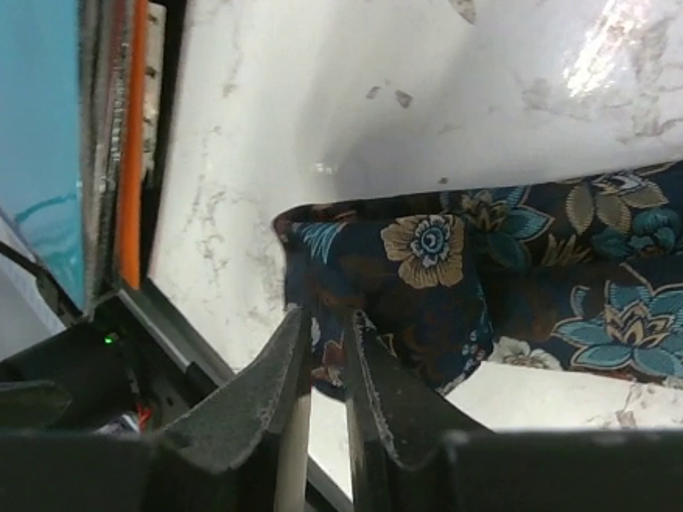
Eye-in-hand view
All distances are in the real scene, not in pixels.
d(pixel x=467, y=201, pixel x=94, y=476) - 152 millimetres
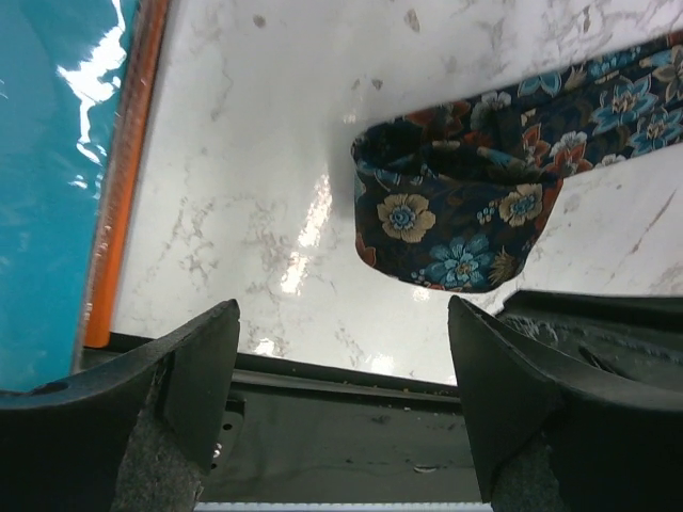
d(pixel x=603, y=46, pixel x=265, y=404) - 312 millimetres
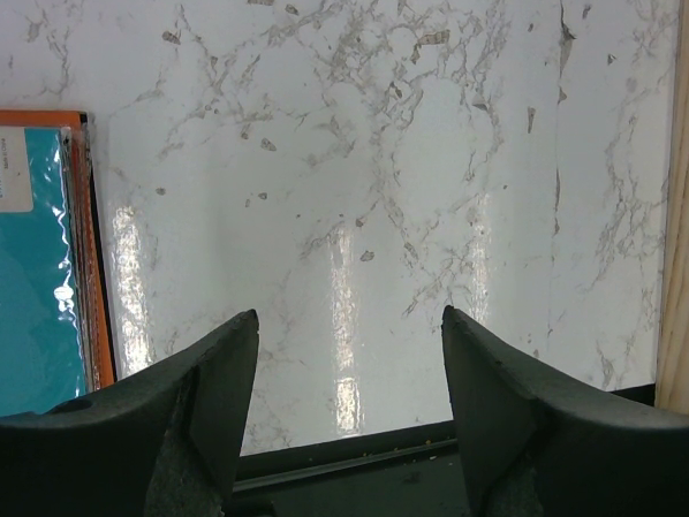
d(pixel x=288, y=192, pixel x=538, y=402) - 255 millimetres
